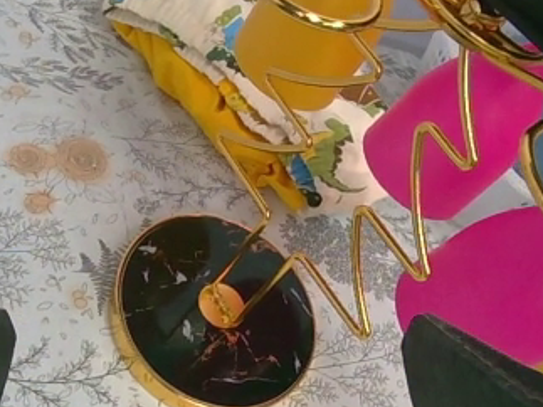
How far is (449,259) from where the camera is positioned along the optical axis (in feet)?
1.136

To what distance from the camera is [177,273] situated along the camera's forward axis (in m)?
0.458

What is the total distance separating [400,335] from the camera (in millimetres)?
550

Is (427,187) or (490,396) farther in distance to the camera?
(427,187)

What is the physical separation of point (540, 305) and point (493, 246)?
0.035 metres

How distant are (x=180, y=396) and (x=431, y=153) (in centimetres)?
21.4

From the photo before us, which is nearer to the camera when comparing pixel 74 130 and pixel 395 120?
pixel 395 120

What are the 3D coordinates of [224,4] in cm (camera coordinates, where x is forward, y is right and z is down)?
(59.4, -4.3, -17.8)

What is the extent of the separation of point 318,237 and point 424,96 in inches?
8.14

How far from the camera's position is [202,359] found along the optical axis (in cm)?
43.0

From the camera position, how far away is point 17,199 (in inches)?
17.89

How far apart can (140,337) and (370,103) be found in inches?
13.67

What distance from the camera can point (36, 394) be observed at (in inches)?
15.10

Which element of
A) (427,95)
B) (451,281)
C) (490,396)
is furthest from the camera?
(427,95)

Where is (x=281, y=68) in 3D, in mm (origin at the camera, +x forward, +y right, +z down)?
(398, 5, -81)

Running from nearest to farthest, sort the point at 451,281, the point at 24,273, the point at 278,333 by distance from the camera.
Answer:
the point at 451,281
the point at 24,273
the point at 278,333

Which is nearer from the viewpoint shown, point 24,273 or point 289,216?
point 24,273

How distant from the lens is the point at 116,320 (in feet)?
1.389

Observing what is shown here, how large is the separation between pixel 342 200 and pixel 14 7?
1.072ft

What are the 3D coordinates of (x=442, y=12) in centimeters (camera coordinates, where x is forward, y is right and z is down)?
(25.1, 6.3, -7.0)

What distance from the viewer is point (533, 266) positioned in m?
0.318

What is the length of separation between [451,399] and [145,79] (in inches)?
19.82

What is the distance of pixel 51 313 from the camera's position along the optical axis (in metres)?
0.418
